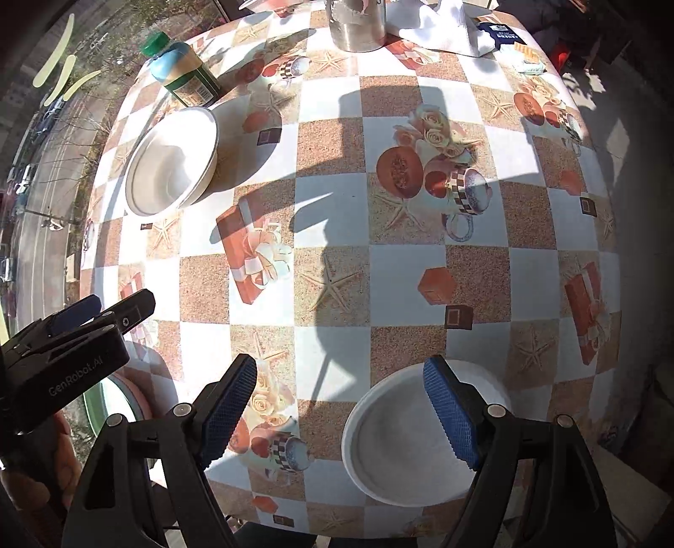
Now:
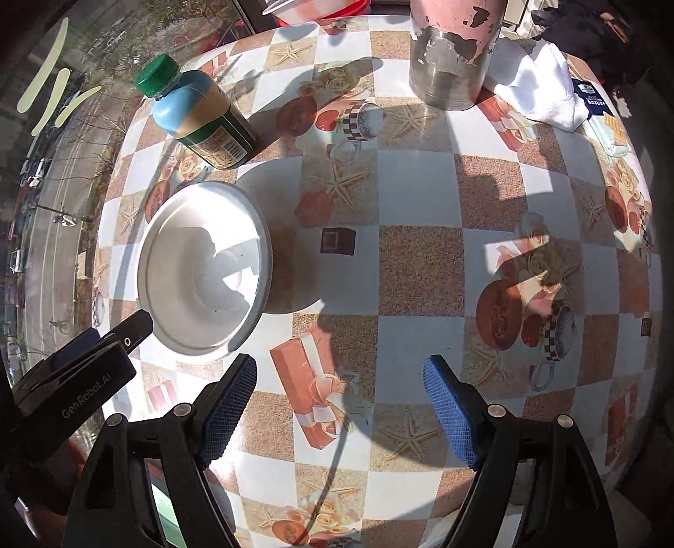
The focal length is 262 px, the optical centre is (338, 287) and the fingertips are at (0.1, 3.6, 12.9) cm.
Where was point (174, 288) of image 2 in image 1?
[152, 189]
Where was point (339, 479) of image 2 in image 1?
[268, 340]
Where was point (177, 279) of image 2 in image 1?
[155, 185]
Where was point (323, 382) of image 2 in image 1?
[253, 235]
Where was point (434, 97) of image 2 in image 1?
[347, 45]
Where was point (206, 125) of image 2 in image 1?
[185, 75]
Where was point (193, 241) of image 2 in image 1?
[170, 156]
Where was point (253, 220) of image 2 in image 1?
[212, 122]
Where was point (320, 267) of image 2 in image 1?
[255, 154]
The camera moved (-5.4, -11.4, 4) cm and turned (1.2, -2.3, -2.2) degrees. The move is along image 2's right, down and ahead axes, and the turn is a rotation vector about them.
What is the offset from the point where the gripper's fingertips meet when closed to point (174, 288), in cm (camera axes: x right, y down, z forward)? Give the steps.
Match in image 1: (152, 189)
Lens distortion: too large to triangulate
Depth by eye ≈ 19.1 cm
Right of the camera ≈ -13.9 cm
Down from the camera ≈ 0.1 cm
From the fingertips = (right, down, depth) - fingertips = (-13.9, 0.1, 19.1) - (0.1, 3.6, 12.9) = (-14.0, -3.5, 6.2) cm
If I closed now, would that point be between the fingertips? no
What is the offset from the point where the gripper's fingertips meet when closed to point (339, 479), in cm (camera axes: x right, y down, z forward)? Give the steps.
Match in image 1: (268, 340)
Lens distortion: too large to triangulate
Depth by eye ≈ 17.7 cm
Right of the camera ≈ 0.1 cm
Down from the camera ≈ 16.1 cm
From the fingertips = (right, down, depth) - fingertips = (0.1, 16.1, 17.7) - (0.1, 3.6, 12.9) = (0.0, 12.5, 4.8) cm
If I closed now, would that point be between the fingertips? no
